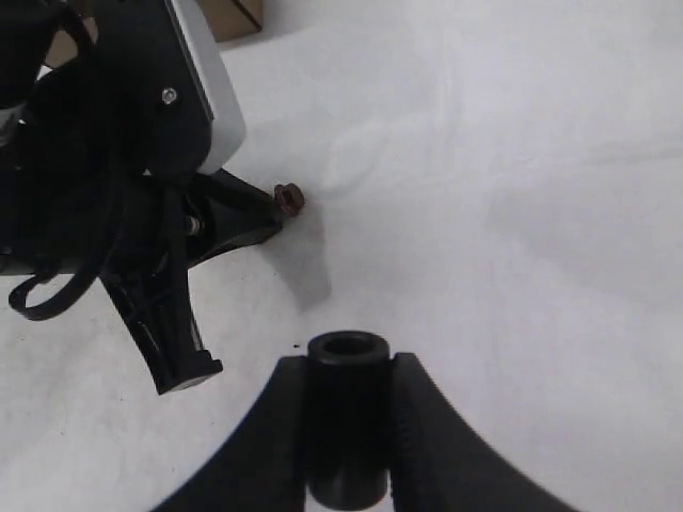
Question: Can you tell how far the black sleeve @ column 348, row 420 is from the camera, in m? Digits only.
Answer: 0.100

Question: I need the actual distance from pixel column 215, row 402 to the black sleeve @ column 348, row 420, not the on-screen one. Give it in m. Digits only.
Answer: 0.215

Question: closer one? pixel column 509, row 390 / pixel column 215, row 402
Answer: pixel column 509, row 390

